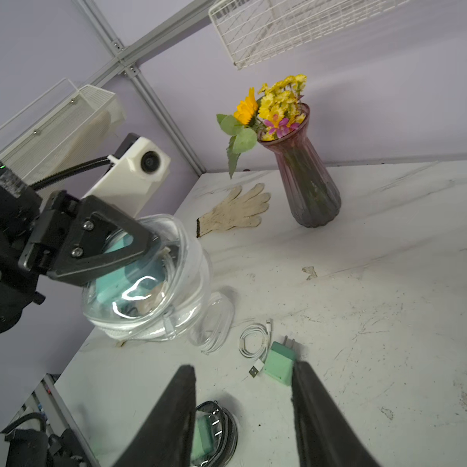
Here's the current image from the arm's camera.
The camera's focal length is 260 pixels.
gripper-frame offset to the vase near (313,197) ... 13.7 cm to the right, 8.7 cm down, 41.5 cm forward
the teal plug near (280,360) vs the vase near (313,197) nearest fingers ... teal plug
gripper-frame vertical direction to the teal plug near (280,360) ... down
